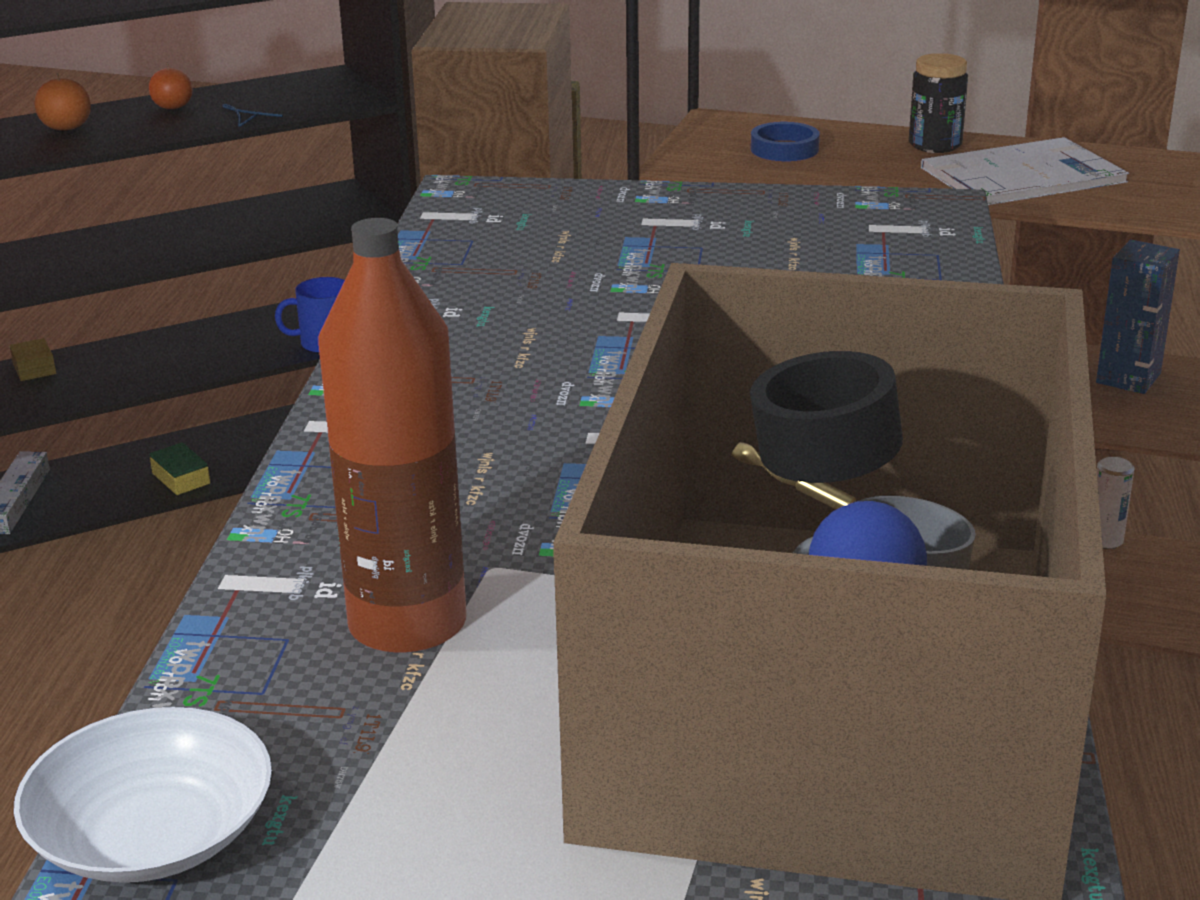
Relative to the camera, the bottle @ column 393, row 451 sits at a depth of 1.20 m.
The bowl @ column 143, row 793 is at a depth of 1.14 m.
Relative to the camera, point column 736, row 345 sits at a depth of 1.34 m.
